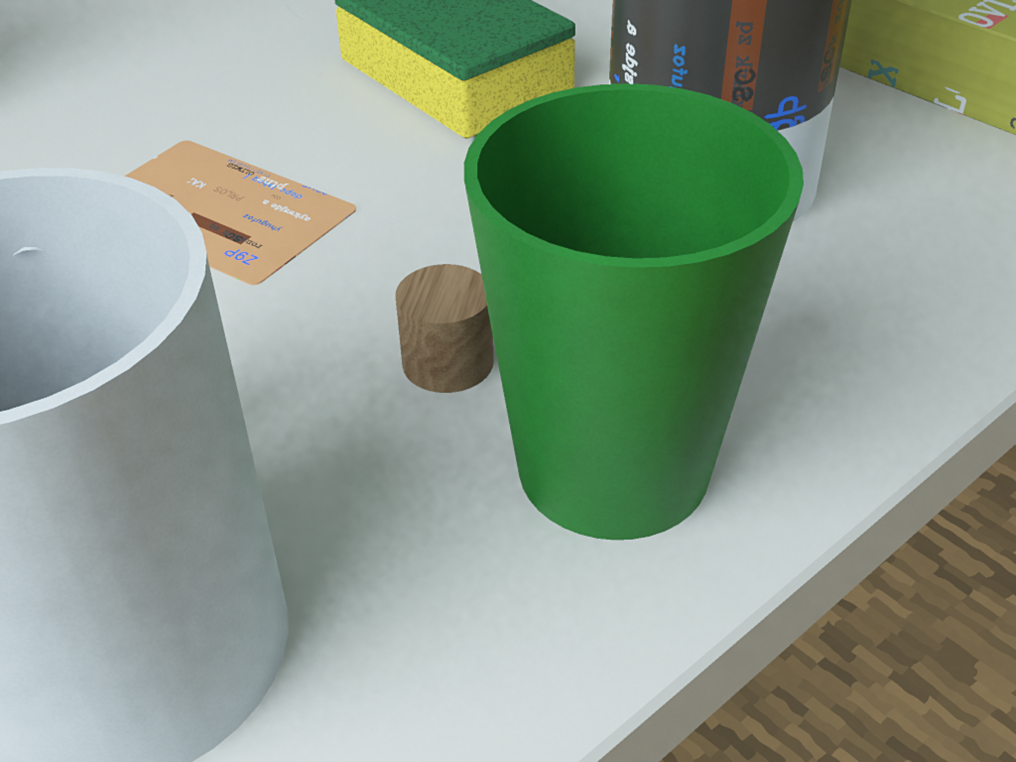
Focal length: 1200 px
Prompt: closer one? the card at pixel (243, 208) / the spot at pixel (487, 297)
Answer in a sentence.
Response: The spot at pixel (487, 297) is nearer.

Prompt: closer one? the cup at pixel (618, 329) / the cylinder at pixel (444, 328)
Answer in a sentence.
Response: The cup is nearer.

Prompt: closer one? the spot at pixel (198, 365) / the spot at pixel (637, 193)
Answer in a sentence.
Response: The spot at pixel (198, 365) is nearer.

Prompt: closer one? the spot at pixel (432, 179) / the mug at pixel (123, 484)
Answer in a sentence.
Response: The mug at pixel (123, 484) is nearer.

